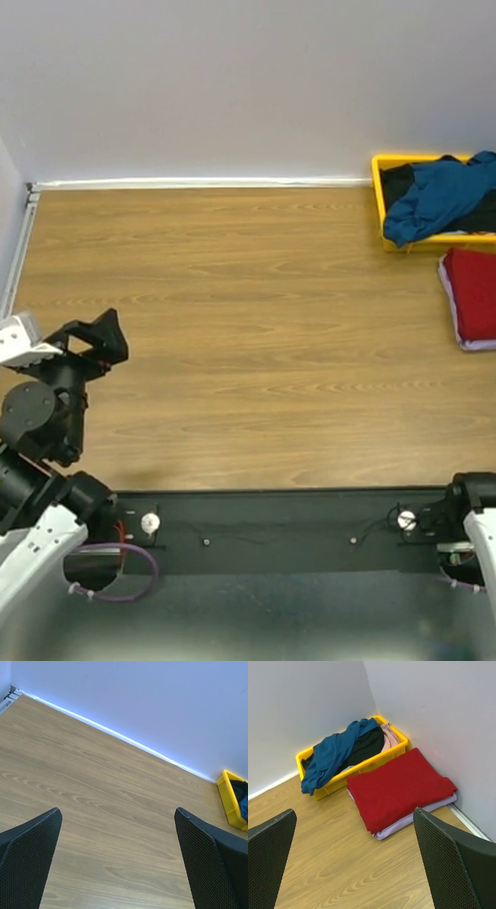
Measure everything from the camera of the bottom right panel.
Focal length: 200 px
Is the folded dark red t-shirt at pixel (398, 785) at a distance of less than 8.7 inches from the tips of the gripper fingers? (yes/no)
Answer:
no
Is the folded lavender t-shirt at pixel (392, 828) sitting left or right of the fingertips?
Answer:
right
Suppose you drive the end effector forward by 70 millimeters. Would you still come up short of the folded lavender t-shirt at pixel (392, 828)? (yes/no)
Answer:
yes
